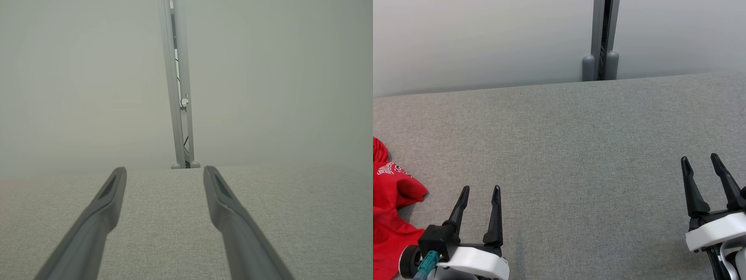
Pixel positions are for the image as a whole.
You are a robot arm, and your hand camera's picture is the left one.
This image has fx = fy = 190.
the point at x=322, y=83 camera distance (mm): 637
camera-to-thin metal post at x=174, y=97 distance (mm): 657
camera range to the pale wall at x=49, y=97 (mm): 628
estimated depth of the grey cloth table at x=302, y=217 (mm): 287
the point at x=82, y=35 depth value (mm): 566
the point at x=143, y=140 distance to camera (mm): 705
